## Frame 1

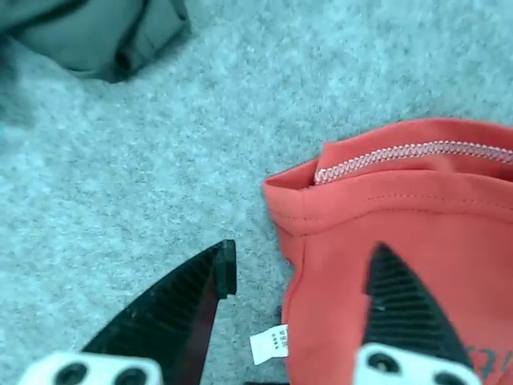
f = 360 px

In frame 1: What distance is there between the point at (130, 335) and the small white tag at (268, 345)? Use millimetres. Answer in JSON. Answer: {"value_mm": 111}
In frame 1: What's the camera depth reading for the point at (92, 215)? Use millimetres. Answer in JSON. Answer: {"value_mm": 152}
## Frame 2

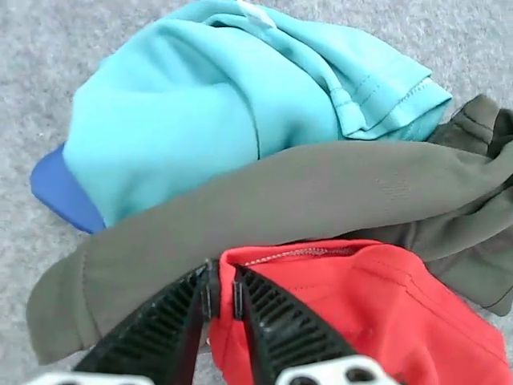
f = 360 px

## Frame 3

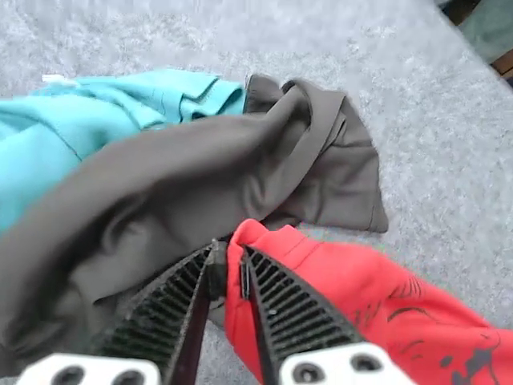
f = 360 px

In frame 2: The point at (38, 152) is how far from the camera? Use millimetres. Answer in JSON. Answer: {"value_mm": 201}
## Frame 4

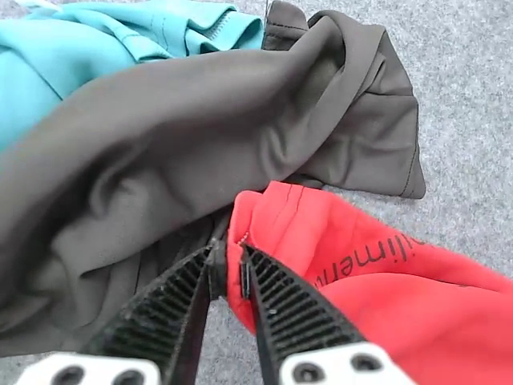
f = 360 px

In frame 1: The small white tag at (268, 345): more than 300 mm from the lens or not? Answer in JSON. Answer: {"value": false}
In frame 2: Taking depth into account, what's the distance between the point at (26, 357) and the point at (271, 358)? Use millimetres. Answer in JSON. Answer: {"value_mm": 211}
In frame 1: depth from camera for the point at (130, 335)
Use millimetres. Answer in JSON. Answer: {"value_mm": 84}
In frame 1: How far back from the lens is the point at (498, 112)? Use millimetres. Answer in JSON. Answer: {"value_mm": 149}
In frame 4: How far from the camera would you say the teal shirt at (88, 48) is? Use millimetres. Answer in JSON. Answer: {"value_mm": 154}
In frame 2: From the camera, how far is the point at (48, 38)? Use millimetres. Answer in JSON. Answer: {"value_mm": 193}
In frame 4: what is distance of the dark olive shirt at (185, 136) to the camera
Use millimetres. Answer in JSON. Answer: {"value_mm": 162}
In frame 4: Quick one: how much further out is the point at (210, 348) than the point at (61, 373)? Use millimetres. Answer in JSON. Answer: {"value_mm": 153}
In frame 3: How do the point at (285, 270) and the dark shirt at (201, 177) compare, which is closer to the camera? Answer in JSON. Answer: {"value": "point at (285, 270)"}
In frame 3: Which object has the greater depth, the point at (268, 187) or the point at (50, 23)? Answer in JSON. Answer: {"value": "point at (50, 23)"}
